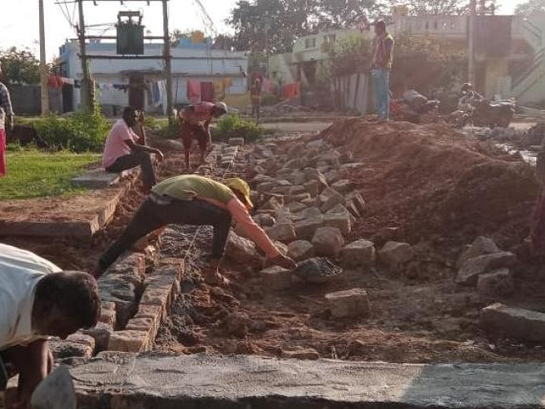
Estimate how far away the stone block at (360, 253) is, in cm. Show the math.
Edge pixels: (339, 253), (376, 253)
Physical size: about 30.5 cm
Size in pixels = 376 - 339 = 37 px
Focal length: about 790 px
Depth = focal length * physical size / size in pixels = 790 * 30.5 / 37 = 651.2 cm
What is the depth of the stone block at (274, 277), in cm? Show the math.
Edge pixels: (259, 277), (293, 277)
Physical size: about 25.9 cm
Size in pixels = 293 - 259 = 34 px
Depth = focal length * physical size / size in pixels = 790 * 25.9 / 34 = 601.8 cm
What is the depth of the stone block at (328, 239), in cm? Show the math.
Edge pixels: (310, 241), (345, 241)
Physical size: about 30.1 cm
Size in pixels = 345 - 310 = 35 px
Depth = focal length * physical size / size in pixels = 790 * 30.1 / 35 = 679.4 cm
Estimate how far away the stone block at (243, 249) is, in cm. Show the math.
Edge pixels: (226, 242), (260, 260)
Physical size: about 31.6 cm
Size in pixels = sqrt((260 - 226)^2 + (260 - 242)^2) = 38 px
Depth = focal length * physical size / size in pixels = 790 * 31.6 / 38 = 656.9 cm
